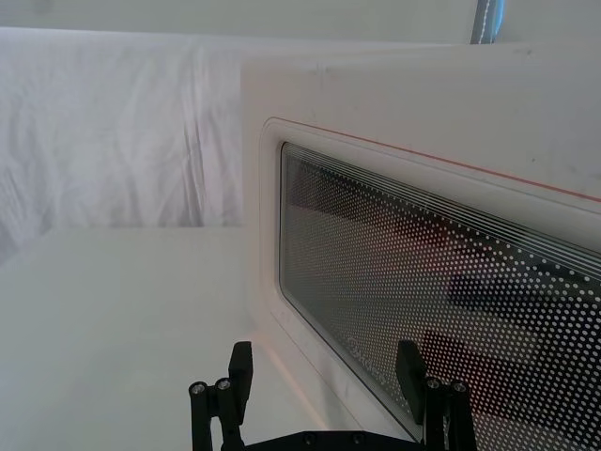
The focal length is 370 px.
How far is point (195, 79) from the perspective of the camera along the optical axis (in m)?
0.613

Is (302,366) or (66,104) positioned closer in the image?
(302,366)

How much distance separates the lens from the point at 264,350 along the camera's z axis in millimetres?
361

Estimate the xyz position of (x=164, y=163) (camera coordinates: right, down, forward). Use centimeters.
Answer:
(-24.5, -11.1, 65.7)

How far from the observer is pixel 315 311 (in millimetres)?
282

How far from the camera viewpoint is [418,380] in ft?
0.538

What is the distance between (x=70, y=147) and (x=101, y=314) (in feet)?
1.202

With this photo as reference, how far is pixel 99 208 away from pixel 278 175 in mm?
524

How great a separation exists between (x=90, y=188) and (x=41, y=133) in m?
0.113

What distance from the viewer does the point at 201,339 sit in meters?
0.375

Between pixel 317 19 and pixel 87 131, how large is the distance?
1.759ft

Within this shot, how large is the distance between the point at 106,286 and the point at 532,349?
455mm

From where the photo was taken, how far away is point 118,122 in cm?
62.4

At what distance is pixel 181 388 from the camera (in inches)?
12.56

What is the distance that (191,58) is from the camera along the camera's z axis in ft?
1.976

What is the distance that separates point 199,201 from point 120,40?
28.7 cm

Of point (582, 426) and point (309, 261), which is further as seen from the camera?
point (309, 261)

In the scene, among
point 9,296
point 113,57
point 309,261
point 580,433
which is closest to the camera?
point 580,433

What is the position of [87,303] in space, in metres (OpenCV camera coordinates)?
(-0.248, 0.088, 0.426)

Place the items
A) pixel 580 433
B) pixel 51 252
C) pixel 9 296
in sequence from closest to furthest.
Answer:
1. pixel 580 433
2. pixel 9 296
3. pixel 51 252

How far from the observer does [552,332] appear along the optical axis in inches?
5.93

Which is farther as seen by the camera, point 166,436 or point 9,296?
point 9,296

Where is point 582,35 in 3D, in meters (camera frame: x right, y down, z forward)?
(0.651, -0.446, 0.861)
